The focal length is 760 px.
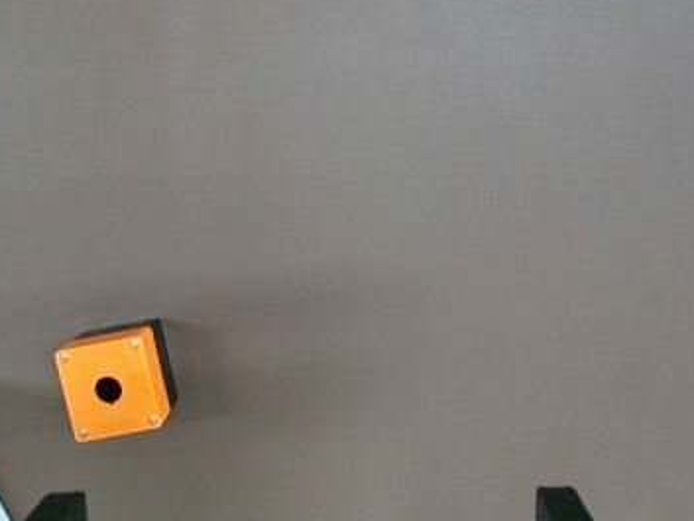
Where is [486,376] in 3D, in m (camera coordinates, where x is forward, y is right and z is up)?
(0.671, 0.122, -0.101)

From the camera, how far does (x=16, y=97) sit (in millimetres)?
634

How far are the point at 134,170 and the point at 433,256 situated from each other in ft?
0.866

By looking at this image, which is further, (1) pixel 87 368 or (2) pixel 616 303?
(2) pixel 616 303

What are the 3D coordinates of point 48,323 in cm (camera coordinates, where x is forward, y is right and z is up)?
(66.6, -25.9, -5.4)

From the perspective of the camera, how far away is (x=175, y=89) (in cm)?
63.2

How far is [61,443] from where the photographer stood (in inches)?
26.88

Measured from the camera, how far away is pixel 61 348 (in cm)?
61.0

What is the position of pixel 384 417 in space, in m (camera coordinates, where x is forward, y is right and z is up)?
(0.678, 0.033, -0.138)

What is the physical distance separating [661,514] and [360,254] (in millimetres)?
362

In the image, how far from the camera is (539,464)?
684 millimetres

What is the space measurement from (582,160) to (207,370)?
0.371 meters

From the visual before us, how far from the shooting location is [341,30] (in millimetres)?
623

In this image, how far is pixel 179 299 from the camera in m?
0.661

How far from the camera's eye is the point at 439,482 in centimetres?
68.7

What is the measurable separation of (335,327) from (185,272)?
5.39 inches

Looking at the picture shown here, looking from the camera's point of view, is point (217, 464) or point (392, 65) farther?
point (217, 464)

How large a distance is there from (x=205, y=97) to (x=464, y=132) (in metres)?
0.219

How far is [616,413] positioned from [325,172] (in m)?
0.334

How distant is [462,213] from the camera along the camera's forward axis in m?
0.647
